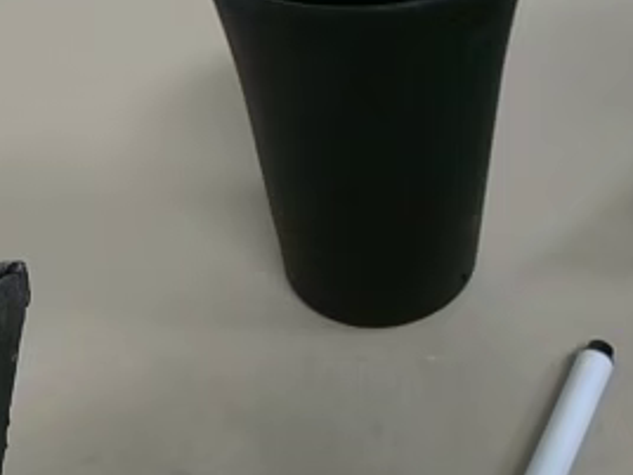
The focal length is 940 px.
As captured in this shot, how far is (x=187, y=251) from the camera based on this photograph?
11.21 inches

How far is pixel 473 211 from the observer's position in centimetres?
25.6

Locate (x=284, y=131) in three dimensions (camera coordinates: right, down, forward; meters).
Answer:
(-0.008, -0.026, 0.224)

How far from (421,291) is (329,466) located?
0.178ft

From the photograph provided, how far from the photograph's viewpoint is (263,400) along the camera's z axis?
248 millimetres

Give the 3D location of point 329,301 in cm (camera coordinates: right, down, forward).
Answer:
(0.3, 1.7, 26.1)

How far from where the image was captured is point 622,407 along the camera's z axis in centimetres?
23.9

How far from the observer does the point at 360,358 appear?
25.7 cm

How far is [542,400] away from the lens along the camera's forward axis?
246 millimetres

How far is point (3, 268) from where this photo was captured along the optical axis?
3.73 inches

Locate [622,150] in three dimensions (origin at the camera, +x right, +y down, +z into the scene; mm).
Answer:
(97, -28, 304)

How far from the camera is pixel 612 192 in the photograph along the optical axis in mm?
292

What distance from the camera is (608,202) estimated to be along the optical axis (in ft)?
0.946

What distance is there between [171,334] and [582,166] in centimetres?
13.9
